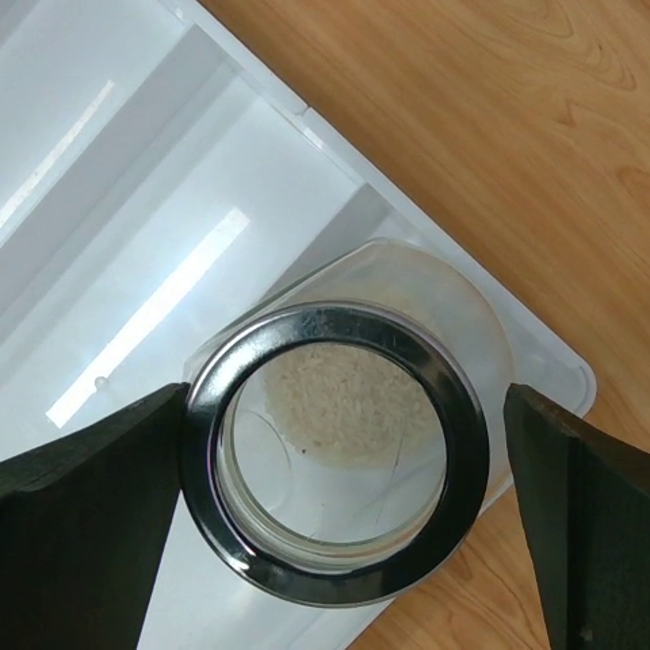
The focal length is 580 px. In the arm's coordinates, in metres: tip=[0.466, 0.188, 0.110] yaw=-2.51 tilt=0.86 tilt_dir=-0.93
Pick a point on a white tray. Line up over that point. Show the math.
White tray: pixel (75, 176)
Where the gripper would land: (348, 398)
Gap right in the picture ≈ -0.114 m
Gap up in the picture ≈ 0.077 m
Picture right, in the arm's axes = (cos(yaw), sin(yaw)) = (cos(-2.51), sin(-2.51)) = (-0.807, -0.590)
Picture up, in the arm's axes = (-sin(yaw), cos(yaw)) = (0.590, -0.807)
Move = gap right × picture right + gap up × picture up = -0.114 × (-0.807, -0.590) + 0.077 × (0.590, -0.807) = (0.137, 0.005) m
Goal = tip + move = (0.466, 0.188) + (0.137, 0.005) = (0.603, 0.193) m
Length of the move = √(0.137² + 0.005²) = 0.137 m
Lined up already (within 0.02 m)? 0.137 ≥ 0.02, so no
